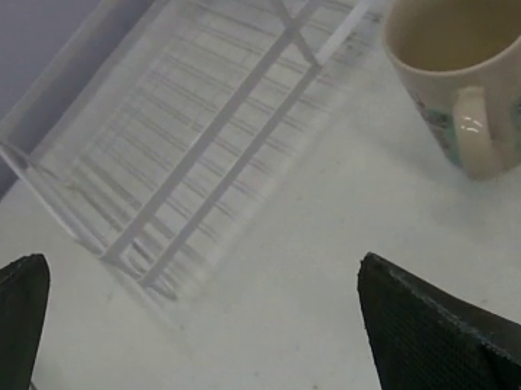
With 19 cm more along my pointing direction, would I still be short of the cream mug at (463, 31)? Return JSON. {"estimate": true}
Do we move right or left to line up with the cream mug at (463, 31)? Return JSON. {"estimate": "right"}
